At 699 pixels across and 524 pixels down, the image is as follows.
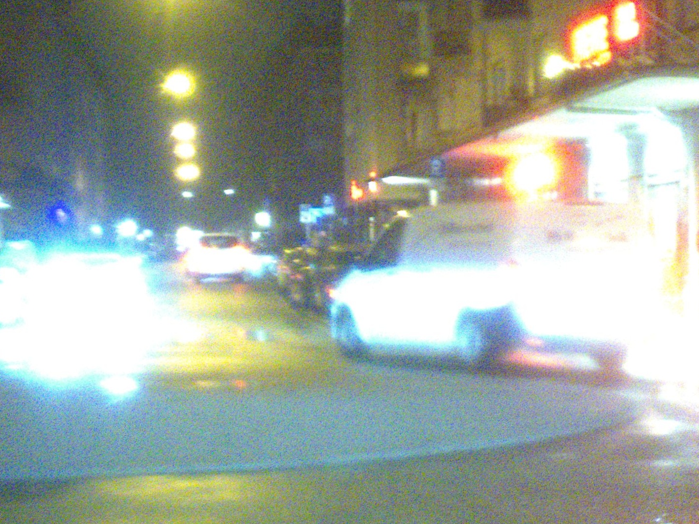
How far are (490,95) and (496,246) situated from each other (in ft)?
91.4

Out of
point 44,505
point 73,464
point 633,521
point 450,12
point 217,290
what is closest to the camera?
point 633,521

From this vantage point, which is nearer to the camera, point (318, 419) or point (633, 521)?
point (633, 521)

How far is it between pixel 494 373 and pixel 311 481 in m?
7.48

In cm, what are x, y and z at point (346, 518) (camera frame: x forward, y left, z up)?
(856, 2, -130)

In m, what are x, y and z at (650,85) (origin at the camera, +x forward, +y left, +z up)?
(23.81, -4.27, 2.48)

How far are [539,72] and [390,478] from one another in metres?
30.7

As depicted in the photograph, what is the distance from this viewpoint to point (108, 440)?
37.1 ft

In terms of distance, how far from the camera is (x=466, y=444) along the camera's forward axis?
1115cm

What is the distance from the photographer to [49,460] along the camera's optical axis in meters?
10.7

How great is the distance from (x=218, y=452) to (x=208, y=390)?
10.9 feet

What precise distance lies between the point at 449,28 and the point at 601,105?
86.0 feet

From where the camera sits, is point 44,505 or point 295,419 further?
point 295,419

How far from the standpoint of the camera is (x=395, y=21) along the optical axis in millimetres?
71995

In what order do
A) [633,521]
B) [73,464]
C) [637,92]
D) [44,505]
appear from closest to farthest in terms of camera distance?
1. [633,521]
2. [44,505]
3. [73,464]
4. [637,92]

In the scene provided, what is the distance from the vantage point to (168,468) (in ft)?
33.4

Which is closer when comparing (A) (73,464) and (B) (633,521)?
(B) (633,521)

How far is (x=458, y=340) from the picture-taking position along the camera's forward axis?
18327 millimetres

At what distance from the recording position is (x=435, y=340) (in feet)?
62.0

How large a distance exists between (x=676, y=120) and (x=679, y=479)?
17.8 m

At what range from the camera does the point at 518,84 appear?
1662 inches

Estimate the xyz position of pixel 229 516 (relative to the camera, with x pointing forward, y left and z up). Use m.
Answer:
(8.70, 0.62, -1.31)

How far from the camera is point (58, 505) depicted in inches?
365
